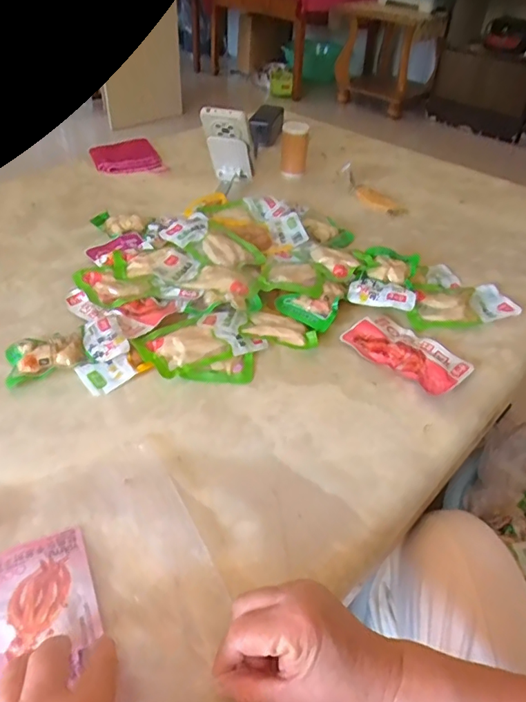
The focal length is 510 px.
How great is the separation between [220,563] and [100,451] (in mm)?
158

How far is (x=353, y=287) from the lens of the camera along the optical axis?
655 mm

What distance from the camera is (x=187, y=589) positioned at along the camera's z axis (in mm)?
381

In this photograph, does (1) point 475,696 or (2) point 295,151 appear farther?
(2) point 295,151

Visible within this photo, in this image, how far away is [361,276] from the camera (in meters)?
0.67

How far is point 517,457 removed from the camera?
90.1cm

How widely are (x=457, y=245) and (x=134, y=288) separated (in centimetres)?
48.8

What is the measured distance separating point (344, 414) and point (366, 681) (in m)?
0.26

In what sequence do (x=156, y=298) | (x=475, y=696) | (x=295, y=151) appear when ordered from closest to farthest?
1. (x=475, y=696)
2. (x=156, y=298)
3. (x=295, y=151)

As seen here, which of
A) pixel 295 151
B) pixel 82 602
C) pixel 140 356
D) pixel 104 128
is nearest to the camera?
pixel 82 602

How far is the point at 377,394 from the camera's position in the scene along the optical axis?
546mm

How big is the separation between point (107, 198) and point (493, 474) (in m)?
0.78

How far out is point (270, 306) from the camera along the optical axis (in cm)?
64.4

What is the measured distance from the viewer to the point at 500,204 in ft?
2.97

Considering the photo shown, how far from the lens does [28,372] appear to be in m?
0.53

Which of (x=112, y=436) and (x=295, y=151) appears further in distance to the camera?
(x=295, y=151)

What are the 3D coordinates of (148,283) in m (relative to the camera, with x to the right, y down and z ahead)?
(-0.146, -0.085, 0.649)

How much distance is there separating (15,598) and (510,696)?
13.04 inches

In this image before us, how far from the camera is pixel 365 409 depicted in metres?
0.53

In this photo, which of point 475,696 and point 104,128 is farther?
point 104,128

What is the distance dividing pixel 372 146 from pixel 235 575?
0.95m

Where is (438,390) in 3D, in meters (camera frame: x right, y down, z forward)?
(0.186, 0.041, 0.543)

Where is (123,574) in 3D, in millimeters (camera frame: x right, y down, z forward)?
(-105, 169, 388)
